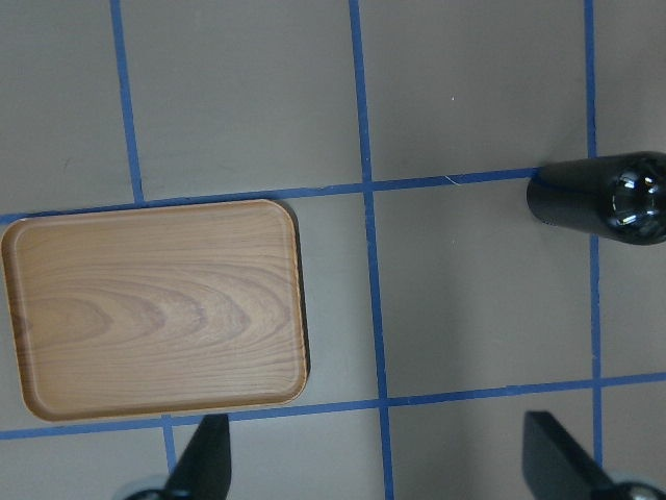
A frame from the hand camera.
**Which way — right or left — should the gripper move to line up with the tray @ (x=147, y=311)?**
left

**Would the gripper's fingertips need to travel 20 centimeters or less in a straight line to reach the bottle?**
No.

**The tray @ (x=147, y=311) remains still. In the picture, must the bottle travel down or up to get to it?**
down

